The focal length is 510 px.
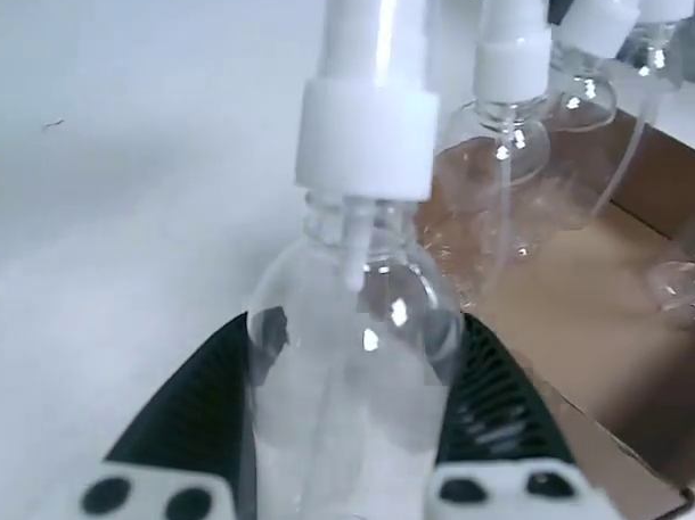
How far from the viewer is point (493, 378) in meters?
0.10

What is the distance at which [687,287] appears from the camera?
24.3 cm

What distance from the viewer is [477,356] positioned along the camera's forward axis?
111 mm

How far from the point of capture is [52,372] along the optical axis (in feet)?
0.70

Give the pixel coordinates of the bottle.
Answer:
(351, 327)

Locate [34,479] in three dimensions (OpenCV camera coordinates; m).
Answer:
(-0.112, 0.079, 0.187)

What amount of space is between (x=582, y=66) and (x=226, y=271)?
0.572ft

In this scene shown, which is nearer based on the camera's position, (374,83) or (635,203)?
(374,83)

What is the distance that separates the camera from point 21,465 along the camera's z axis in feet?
0.62

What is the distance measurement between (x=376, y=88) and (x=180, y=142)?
0.24m

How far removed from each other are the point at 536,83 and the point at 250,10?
32.6 cm

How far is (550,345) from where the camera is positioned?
0.23 metres

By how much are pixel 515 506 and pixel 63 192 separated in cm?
27.6

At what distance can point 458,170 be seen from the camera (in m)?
0.18

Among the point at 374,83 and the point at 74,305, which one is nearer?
the point at 374,83

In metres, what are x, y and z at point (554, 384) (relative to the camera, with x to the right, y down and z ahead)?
(0.089, 0.053, 0.219)

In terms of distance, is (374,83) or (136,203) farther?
(136,203)

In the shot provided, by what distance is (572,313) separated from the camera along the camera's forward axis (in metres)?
0.24
